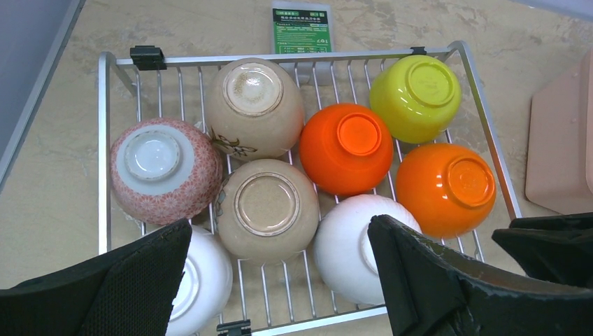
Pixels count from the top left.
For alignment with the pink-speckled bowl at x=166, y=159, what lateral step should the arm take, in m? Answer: 0.114 meters to the left
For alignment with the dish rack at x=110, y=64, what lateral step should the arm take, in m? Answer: 0.189 meters to the left
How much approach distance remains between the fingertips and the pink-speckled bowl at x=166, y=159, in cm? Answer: Roughly 10.8 centimeters
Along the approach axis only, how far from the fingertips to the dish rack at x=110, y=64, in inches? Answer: Roughly 8.1 inches
